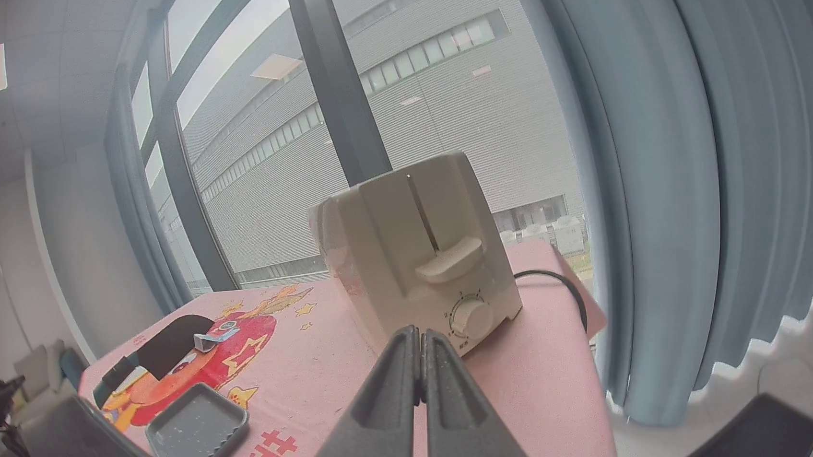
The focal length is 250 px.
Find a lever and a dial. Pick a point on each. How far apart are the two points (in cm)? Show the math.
Lever: pixel (449, 259), depth ≈ 17.2 cm
Dial: pixel (464, 312), depth ≈ 17.0 cm
Offset in the image plane ≈ 4.1 cm
Depth offset = 17.2 − 17.0 = 0.2 cm
Distance = √(offset in the image plane² + depth offset²) = √(4.1² + 0.2²) = 4.1 cm
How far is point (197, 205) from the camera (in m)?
1.30
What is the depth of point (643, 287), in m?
0.40
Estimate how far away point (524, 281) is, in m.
0.26
